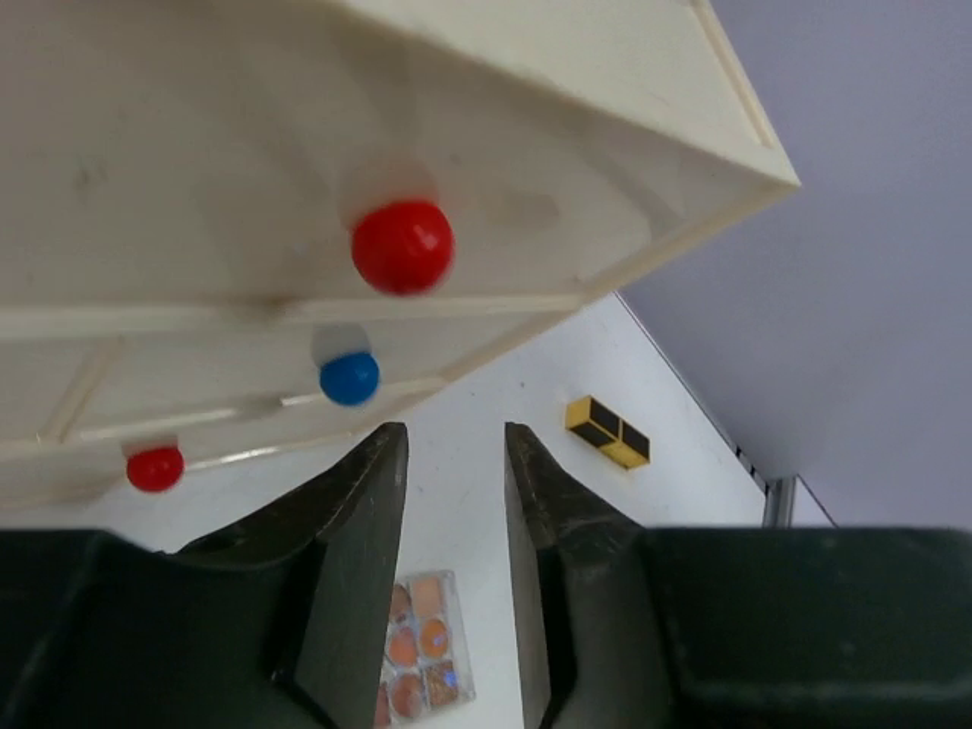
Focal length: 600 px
Based on the image, should the gripper go left or right to retreat from the yellow black block at (608,432)?
left
For the yellow black block at (608,432), the stationary target, which direction must the palette at (418,661) be moved horizontally in the image?
right
Is the yellow black block at (608,432) sitting left or right of the red knob at (403,246) in the photo?
right
Relative to the palette at (418,661), is the red knob at (403,246) farther from or closer to the camera?
closer
in terms of distance from the camera, is the red knob at (403,246) farther or closer than the yellow black block at (608,432)?
closer
To get the red knob at (403,246) onto the palette at (418,661), is the required image direction down or up?
down
With respect to the image's vertical axis, is the palette at (418,661) displaced down or up from the yellow black block at (608,432)?
down
